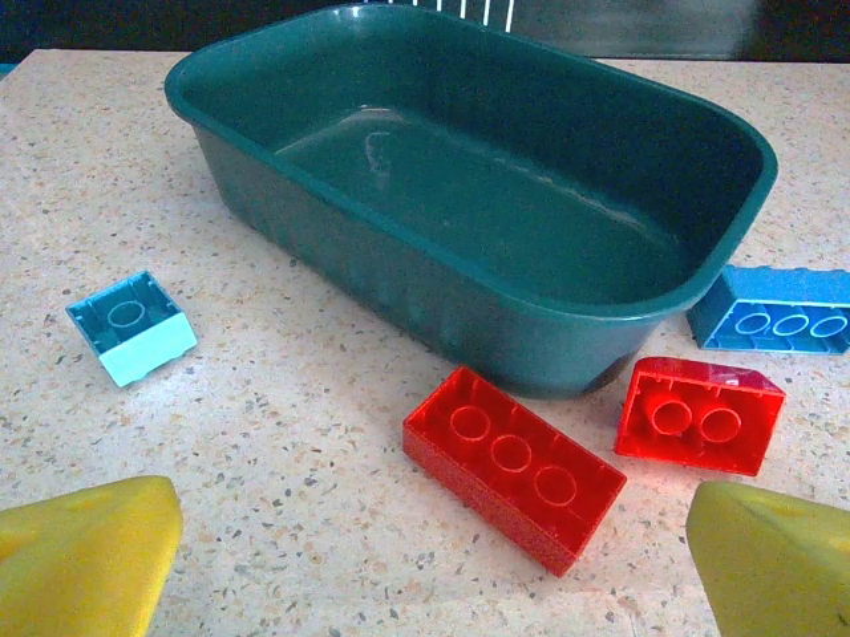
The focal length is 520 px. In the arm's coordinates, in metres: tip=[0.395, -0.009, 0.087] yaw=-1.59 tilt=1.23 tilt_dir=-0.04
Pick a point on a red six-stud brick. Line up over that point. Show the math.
Red six-stud brick: at (511, 465)
Going straight down, the gripper lands at: (417, 617)
Offset right in the image ≈ 0.027 m
Offset up in the image ≈ 0.037 m
Image right, in the arm's axes = (cos(yaw), sin(yaw)) = (cos(-1.59), sin(-1.59)) = (-0.019, -1.000)
Image up, in the arm's axes = (-sin(yaw), cos(yaw)) = (1.000, -0.019)
Move = offset right × image right + offset up × image up = 0.027 × (-0.019, -1.000) + 0.037 × (1.000, -0.019) = (0.036, -0.028) m
Goal = tip + move = (0.395, -0.009) + (0.036, -0.028) = (0.431, -0.037) m
Length of the move = √(0.036² + (-0.028)²) = 0.046 m
Lined up before moving (within 0.02 m)? 0.046 ≥ 0.02, so no
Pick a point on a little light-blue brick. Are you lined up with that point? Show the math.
Little light-blue brick: at (130, 328)
Going straight down, the gripper lands at: (417, 617)
Offset right in the image ≈ -0.108 m
Offset up in the image ≈ 0.085 m
Image right, in the arm's axes = (cos(yaw), sin(yaw)) = (cos(-1.59), sin(-1.59)) = (-0.019, -1.000)
Image up, in the arm's axes = (-sin(yaw), cos(yaw)) = (1.000, -0.019)
Move = offset right × image right + offset up × image up = -0.108 × (-0.019, -1.000) + 0.085 × (1.000, -0.019) = (0.087, 0.106) m
Goal = tip + move = (0.395, -0.009) + (0.087, 0.106) = (0.482, 0.097) m
Length of the move = √(0.087² + 0.106²) = 0.137 m
Lined up (within 0.02 m)? 0.137 ≥ 0.02, so no
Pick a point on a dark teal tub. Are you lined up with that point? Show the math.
Dark teal tub: at (399, 285)
Going straight down, the gripper lands at: (417, 617)
Offset right in the image ≈ -0.011 m
Offset up in the image ≈ 0.099 m
Image right, in the arm's axes = (cos(yaw), sin(yaw)) = (cos(-1.59), sin(-1.59)) = (-0.019, -1.000)
Image up, in the arm's axes = (-sin(yaw), cos(yaw)) = (1.000, -0.019)
Move = offset right × image right + offset up × image up = -0.011 × (-0.019, -1.000) + 0.099 × (1.000, -0.019) = (0.099, 0.009) m
Goal = tip + move = (0.395, -0.009) + (0.099, 0.009) = (0.494, 0.000) m
Length of the move = √(0.099² + 0.009²) = 0.099 m
Lined up (within 0.02 m)? 0.099 ≥ 0.02, so no
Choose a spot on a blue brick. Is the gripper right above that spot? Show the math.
Blue brick: at (777, 312)
Going straight down, the gripper lands at: (417, 617)
Offset right in the image ≈ 0.140 m
Offset up in the image ≈ 0.105 m
Image right, in the arm's axes = (cos(yaw), sin(yaw)) = (cos(-1.59), sin(-1.59)) = (-0.019, -1.000)
Image up, in the arm's axes = (-sin(yaw), cos(yaw)) = (1.000, -0.019)
Move = offset right × image right + offset up × image up = 0.140 × (-0.019, -1.000) + 0.105 × (1.000, -0.019) = (0.102, -0.142) m
Goal = tip + move = (0.395, -0.009) + (0.102, -0.142) = (0.497, -0.151) m
Length of the move = √(0.102² + (-0.142)²) = 0.175 m
Lined up (within 0.02 m)? 0.175 ≥ 0.02, so no
